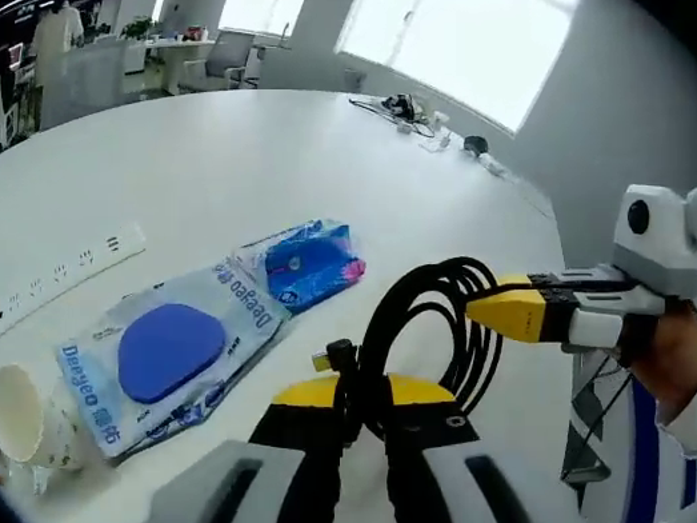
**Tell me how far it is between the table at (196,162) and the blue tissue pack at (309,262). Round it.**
Approx. 29 cm

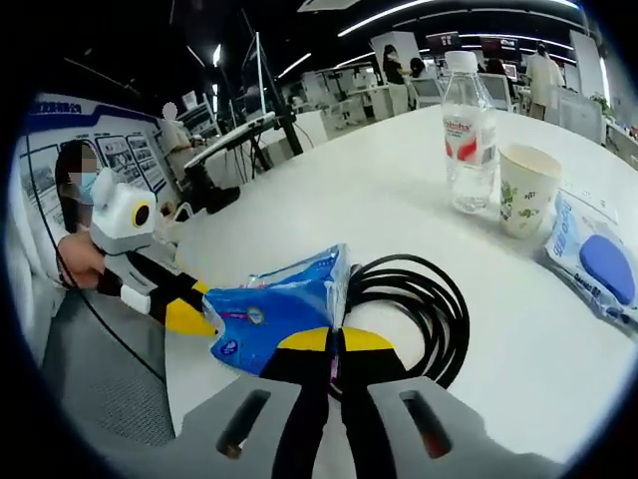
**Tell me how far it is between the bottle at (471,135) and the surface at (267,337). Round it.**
Approx. 25 cm

